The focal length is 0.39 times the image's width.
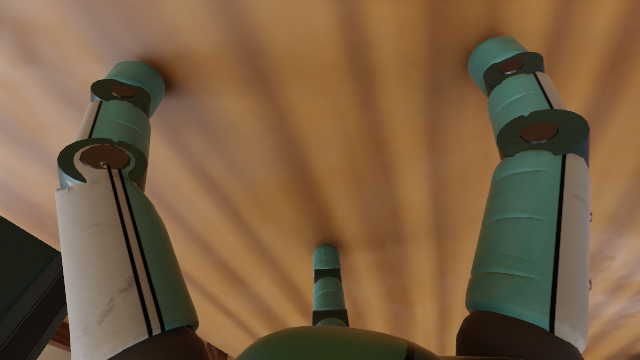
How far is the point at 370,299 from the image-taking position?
0.822 ft

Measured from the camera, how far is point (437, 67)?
0.384 feet

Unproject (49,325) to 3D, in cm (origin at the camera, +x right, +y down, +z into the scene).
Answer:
(-50.2, 27.0, 49.1)

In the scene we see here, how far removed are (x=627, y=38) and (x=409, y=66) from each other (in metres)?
0.091

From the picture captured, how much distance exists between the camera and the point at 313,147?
0.141 m

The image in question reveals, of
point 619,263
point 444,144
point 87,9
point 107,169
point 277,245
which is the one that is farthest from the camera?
point 619,263

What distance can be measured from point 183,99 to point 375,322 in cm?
27.8

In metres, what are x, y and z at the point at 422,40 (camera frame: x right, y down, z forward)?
(0.043, -0.058, 0.110)

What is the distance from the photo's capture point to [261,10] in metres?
0.101

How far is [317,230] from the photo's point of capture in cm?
18.4

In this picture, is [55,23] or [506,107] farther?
[55,23]

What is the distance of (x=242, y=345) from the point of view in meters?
0.312

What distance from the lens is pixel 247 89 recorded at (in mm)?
120

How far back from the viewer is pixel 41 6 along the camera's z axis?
0.322 feet

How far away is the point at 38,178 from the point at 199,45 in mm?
128

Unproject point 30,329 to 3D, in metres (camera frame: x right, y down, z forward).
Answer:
(-0.474, 0.245, 0.433)

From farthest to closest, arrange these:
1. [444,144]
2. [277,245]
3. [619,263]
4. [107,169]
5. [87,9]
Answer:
[619,263], [277,245], [444,144], [87,9], [107,169]

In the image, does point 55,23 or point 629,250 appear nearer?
point 55,23

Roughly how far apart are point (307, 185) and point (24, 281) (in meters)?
0.509

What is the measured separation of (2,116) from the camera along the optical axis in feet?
0.409

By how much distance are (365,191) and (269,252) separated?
8.9 centimetres

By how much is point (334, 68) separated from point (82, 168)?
9.4 cm
